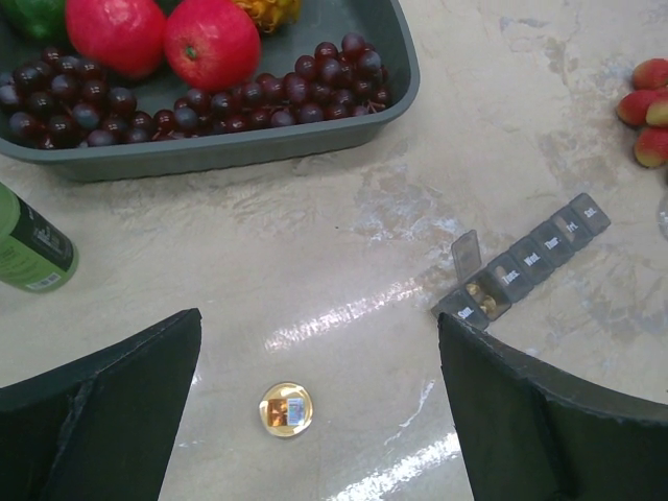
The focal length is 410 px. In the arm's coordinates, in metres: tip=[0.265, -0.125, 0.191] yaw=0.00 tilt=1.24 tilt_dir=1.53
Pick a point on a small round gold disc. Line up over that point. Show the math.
Small round gold disc: pixel (286, 408)
Where the gripper would land: (299, 375)
Gap right in the image ≈ -0.009 m
Gap up in the image ≈ -0.025 m
Image right, in the arm's axes = (cos(yaw), sin(yaw)) = (cos(0.00), sin(0.00)) = (1.000, 0.000)
Image up, in the arm's axes = (-sin(yaw), cos(yaw)) = (0.000, 1.000)
Move = gap right * image right + gap up * image up = -0.009 * (1.000, 0.000) + (-0.025) * (0.000, 1.000) = (-0.009, -0.025) m
Goal = tip + move = (0.265, -0.125) + (-0.009, -0.025) = (0.256, -0.150) m
Distance to move = sqrt((-0.009)^2 + (-0.025)^2) = 0.027 m
Lined up already (within 0.02 m)? 0.027 >= 0.02, so no
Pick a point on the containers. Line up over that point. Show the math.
Containers: pixel (532, 256)
Where the gripper would land: (299, 375)
Gap right in the image ≈ 0.199 m
Gap up in the image ≈ 0.099 m
Image right, in the arm's axes = (cos(yaw), sin(yaw)) = (cos(0.00), sin(0.00)) = (1.000, 0.000)
Image up, in the arm's axes = (-sin(yaw), cos(yaw)) = (0.000, 1.000)
Move = gap right * image right + gap up * image up = 0.199 * (1.000, 0.000) + 0.099 * (0.000, 1.000) = (0.199, 0.099) m
Goal = tip + move = (0.265, -0.125) + (0.199, 0.099) = (0.464, -0.026) m
Distance to move = sqrt(0.199^2 + 0.099^2) = 0.222 m
Lined up already (within 0.02 m)? 0.222 >= 0.02, so no
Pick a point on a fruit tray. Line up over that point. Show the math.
Fruit tray: pixel (261, 151)
Where the gripper would land: (299, 375)
Gap right in the image ≈ -0.039 m
Gap up in the image ≈ 0.178 m
Image right, in the arm's axes = (cos(yaw), sin(yaw)) = (cos(0.00), sin(0.00)) = (1.000, 0.000)
Image up, in the arm's axes = (-sin(yaw), cos(yaw)) = (0.000, 1.000)
Move = gap right * image right + gap up * image up = -0.039 * (1.000, 0.000) + 0.178 * (0.000, 1.000) = (-0.039, 0.178) m
Goal = tip + move = (0.265, -0.125) + (-0.039, 0.178) = (0.226, 0.053) m
Distance to move = sqrt((-0.039)^2 + 0.178^2) = 0.182 m
Lined up already (within 0.02 m)? 0.182 >= 0.02, so no
